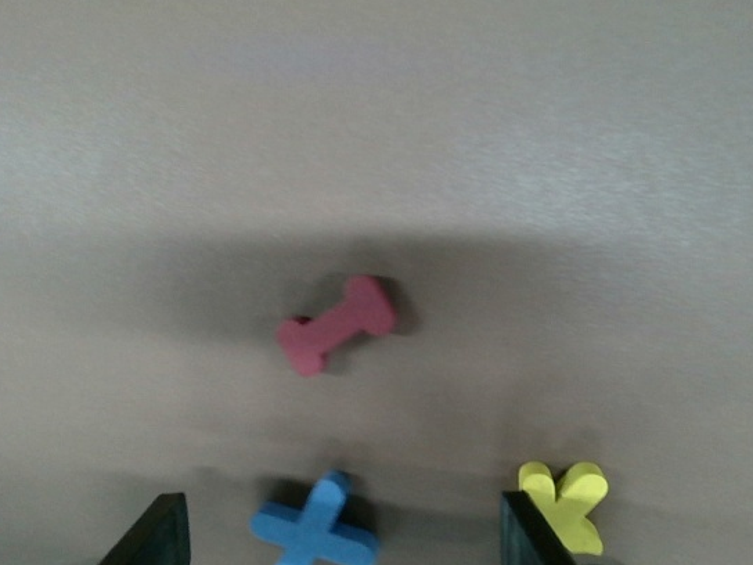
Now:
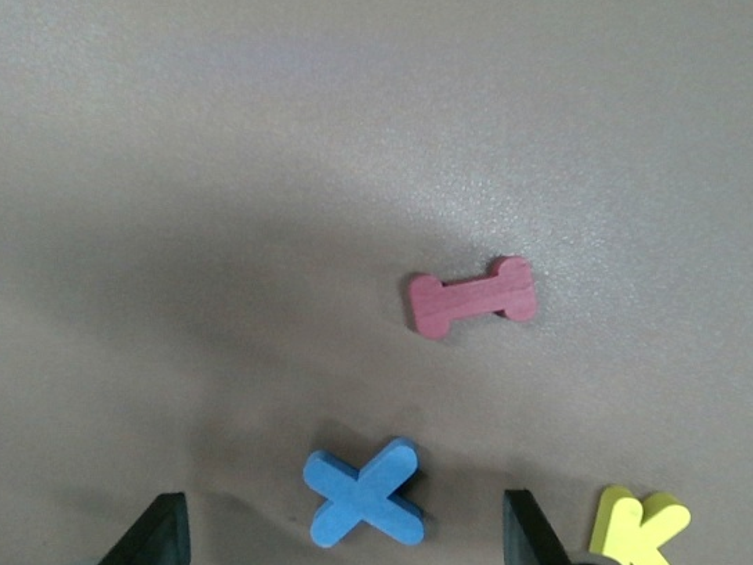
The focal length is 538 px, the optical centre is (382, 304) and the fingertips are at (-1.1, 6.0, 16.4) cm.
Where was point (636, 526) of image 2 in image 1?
[552, 502]
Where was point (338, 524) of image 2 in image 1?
out of view
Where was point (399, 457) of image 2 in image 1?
[326, 493]
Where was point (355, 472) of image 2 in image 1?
[294, 517]
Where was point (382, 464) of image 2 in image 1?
[314, 503]
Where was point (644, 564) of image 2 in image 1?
[571, 540]
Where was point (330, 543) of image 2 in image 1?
out of view
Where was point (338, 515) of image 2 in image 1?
[293, 559]
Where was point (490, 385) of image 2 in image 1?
[391, 399]
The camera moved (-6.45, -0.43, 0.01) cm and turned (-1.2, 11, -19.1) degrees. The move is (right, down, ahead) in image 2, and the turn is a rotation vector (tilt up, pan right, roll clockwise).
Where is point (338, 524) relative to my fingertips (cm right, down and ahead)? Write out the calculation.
Match in image 1: out of view, so can't triangulate
Estimated depth ≈ 14.6 cm
Right of the camera = (x − centre x) × depth / focal length = (338 − 382) × 14.6 / 538 = -1.2 cm
Down from the camera = (y − centre y) × depth / focal length = (524 − 304) × 14.6 / 538 = 6.0 cm
From the fingertips = (right, down, depth) − fingertips = (-1.2, 6.0, 14.6) − (-1.1, 6.0, 16.4) = (-0.1, 0.0, -1.8) cm
Between the fingers? yes
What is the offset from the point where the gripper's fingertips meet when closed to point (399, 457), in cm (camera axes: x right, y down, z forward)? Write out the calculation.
Match in image 1: (326, 493)
Lens distortion: small
Corrected for the turn = (326, 493) rotated by (1.2, -11, 19.1) degrees = (160, 442)
Shift in x = 160 − 399 = -239 px
Pixels from centre = 160 − 382 = -222 px
Depth = (focal length × move right − pixels from centre × move ahead) / shift = (538 × (-6.45) − (-222) × 0.01) / (-239) = (-3470.1 − (-2.22)) / (-239) = -3467.88 / (-239) = 14.5 cm
Right of the camera = (x − centre x) × depth / focal length = (399 − 382) × 14.5 / 538 = 0.5 cm
Down from the camera = (y − centre y) × depth / focal length = (457 − 304) × 14.5 / 538 = 4.1 cm
From the fingertips = (right, down, depth) − fingertips = (0.5, 4.1, 14.5) − (-1.1, 6.0, 16.4) = (1.6, -1.9, -1.9) cm
Between the fingers? no
